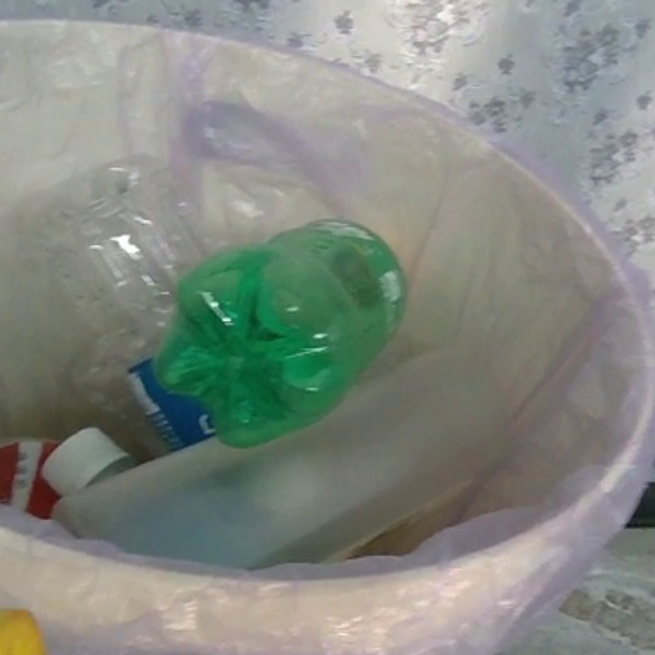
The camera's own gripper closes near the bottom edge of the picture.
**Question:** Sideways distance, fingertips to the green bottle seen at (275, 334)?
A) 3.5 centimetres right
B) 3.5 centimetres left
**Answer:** B

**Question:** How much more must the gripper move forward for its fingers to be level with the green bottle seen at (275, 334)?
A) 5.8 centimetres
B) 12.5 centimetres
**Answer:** B

